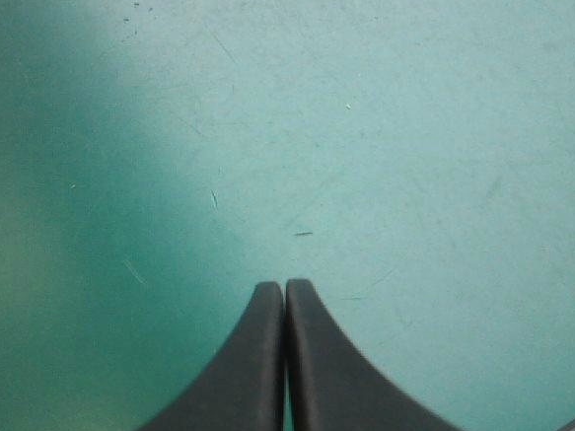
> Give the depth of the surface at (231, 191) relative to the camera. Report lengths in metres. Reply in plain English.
0.256 meters, roughly.
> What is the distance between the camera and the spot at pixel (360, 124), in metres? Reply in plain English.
Roughly 0.271 meters.
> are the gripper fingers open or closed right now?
closed, fingers together
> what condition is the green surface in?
scuffed and scratched
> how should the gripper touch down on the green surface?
lightly, without dragging the tips
